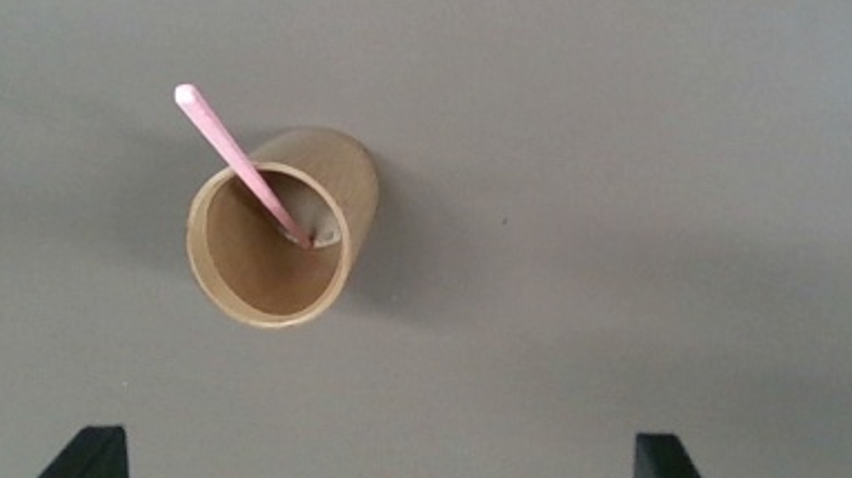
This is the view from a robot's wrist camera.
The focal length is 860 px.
- If the wrist turned the camera toward the wooden cup at (265, 281), would it be turning left or right?
= left
- Does the left side of the frame lie nearer to the pink chopstick at (190, 101) than the right side does?
= yes
- Which word, left or right, makes 'the wooden cup at (265, 281) is not to the ___ of the gripper' false from the camera's view?
= left
